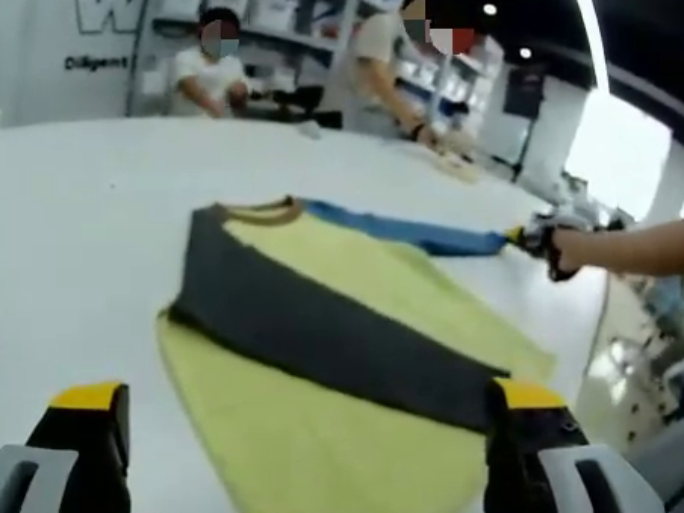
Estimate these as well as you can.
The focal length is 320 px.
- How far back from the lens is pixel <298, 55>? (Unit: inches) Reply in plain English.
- Along the camera's viewing axis, pixel <298, 55> is 102.3 in out.
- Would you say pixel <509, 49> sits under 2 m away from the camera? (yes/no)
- no
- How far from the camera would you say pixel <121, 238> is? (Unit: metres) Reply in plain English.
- The camera sees pixel <121, 238> at a depth of 0.302 m.
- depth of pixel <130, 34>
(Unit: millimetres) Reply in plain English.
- The depth of pixel <130, 34> is 1606 mm.
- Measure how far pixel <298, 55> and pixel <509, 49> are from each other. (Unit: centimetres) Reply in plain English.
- The Euclidean distance from pixel <298, 55> to pixel <509, 49> measures 404.2 cm.
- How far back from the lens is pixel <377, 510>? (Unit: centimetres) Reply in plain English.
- The z-distance from the camera to pixel <377, 510> is 15.4 cm.
